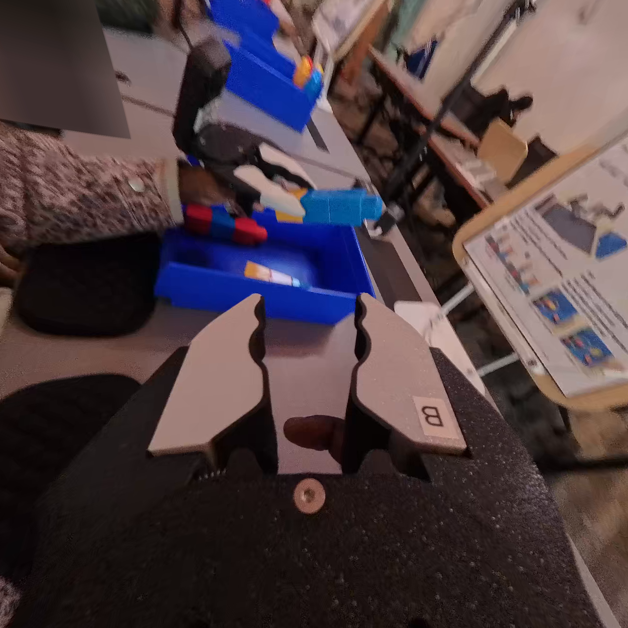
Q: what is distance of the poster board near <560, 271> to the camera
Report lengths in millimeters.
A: ~386 mm
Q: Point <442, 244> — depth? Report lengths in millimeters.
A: ~2606 mm
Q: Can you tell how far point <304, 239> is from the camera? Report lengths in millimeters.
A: ~538 mm
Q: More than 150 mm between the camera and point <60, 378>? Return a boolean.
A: True
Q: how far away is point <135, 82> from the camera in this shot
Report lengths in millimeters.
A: ~587 mm
